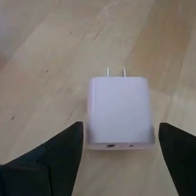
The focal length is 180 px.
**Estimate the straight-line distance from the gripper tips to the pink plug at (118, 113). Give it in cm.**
1.1 centimetres.

